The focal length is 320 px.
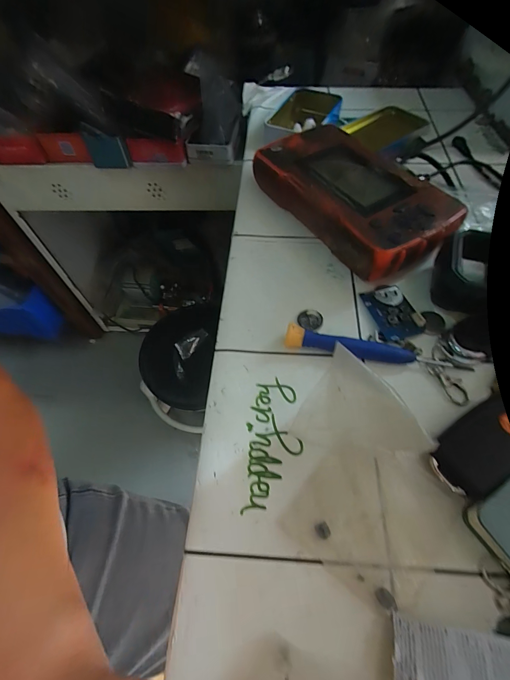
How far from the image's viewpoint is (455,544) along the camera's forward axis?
0.536 feet

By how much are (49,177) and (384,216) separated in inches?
26.23

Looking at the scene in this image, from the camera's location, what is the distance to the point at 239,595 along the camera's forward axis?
15.7cm

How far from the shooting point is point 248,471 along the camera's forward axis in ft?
0.60

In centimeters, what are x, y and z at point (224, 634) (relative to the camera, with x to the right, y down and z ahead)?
(-1.4, 13.8, 15.0)

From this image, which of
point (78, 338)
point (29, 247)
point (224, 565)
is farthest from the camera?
point (78, 338)

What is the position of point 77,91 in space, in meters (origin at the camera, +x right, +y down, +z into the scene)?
(-0.283, -0.397, 0.511)

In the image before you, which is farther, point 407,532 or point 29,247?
point 29,247

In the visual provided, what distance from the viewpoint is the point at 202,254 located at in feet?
3.12

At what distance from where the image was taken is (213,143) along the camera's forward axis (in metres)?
0.58

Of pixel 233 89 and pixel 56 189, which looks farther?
pixel 56 189

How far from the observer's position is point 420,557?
161 millimetres

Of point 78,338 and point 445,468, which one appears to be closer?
point 445,468

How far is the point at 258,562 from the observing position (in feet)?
0.53

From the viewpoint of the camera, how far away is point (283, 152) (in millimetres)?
294

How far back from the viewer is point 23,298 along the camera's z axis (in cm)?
87.5

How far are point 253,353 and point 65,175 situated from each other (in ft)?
2.06

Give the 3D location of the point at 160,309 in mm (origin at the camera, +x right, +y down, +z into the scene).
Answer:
(-302, -96, 1019)

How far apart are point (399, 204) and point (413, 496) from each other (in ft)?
0.68

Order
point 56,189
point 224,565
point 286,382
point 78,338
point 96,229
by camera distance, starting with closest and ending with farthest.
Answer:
1. point 224,565
2. point 286,382
3. point 56,189
4. point 96,229
5. point 78,338

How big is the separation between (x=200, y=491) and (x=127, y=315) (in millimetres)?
949

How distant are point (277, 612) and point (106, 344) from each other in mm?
1078

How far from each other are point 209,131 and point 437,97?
35.6cm
